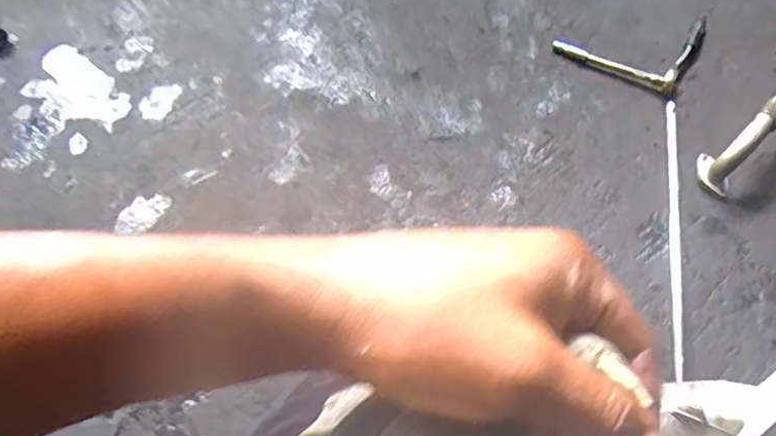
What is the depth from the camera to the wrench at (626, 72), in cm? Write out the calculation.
Edge pixels: (552, 51), (706, 27)
Physical size parallel to the image plane ≈ 27.9 cm
Apparent size = √((706 - 552)² + (51 - 27)²) = 156 px
Focal length ≈ 610 px
Depth = focal length · physical size / apparent size = 610 · 27.9 / 156 = 109.1 cm
